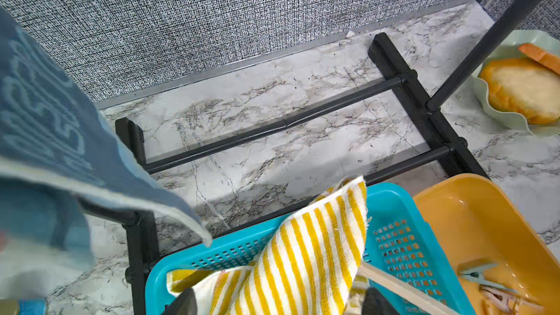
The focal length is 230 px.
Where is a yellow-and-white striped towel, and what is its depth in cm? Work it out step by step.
Pixel: (280, 308)
Edge pixels: (167, 277), (356, 273)
Size in pixels = sqrt((356 - 167)^2 + (277 - 273)^2) = 189 px
True size: about 21.7 cm
Depth = focal length * true size / size in pixels = 230 * 21.7 / 189 = 26.4 cm
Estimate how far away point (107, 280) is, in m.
0.367
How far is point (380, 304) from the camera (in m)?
0.075
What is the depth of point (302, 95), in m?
0.483
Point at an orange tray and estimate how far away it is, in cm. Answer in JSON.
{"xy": [483, 231], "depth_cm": 37.5}
